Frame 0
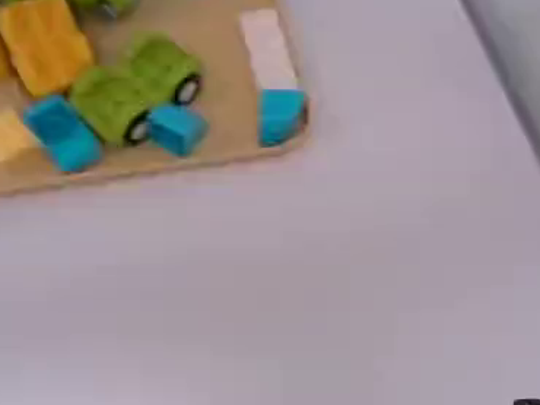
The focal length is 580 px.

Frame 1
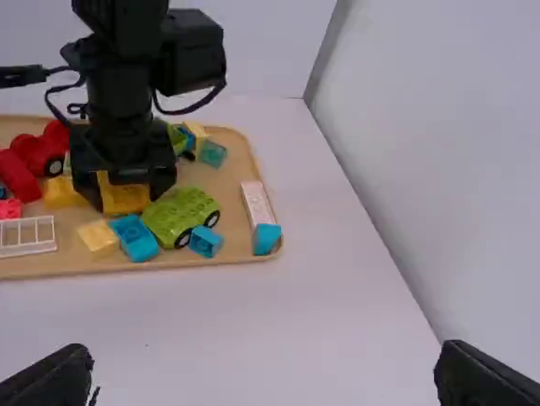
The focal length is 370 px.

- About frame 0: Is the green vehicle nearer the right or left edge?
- Left.
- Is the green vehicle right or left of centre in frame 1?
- Left.
